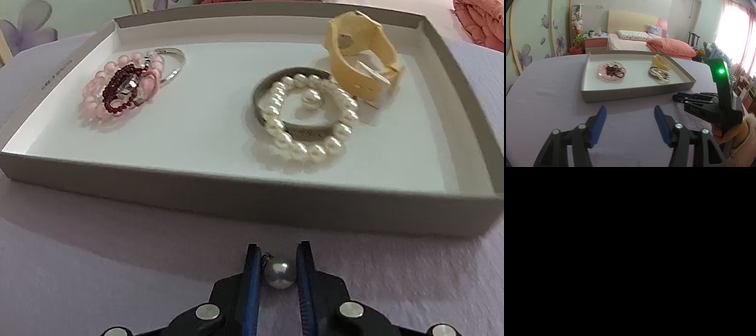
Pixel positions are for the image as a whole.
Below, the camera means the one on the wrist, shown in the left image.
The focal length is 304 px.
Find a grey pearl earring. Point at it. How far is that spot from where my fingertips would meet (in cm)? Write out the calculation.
Where the fingertips would meet: pixel (282, 261), depth ≈ 12.9 cm
Grey pearl earring: pixel (280, 274), depth ≈ 11.7 cm
Forward = object depth - fingertip depth = 11.7 - 12.9 = -1.2 cm
Right of the fingertips ≈ -0.1 cm
Down from the fingertips ≈ 0.3 cm
Distance = √(forward² + right² + down²) = √((-1.2)² + (-0.1)² + 0.3²) = 1.2 cm
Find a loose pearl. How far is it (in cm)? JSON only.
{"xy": [312, 98], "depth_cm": 18.4}
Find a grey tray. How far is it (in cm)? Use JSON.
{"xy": [241, 197], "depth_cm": 12.3}
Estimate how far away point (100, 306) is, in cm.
11.5
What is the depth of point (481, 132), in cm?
13.5
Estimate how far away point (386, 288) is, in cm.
11.7
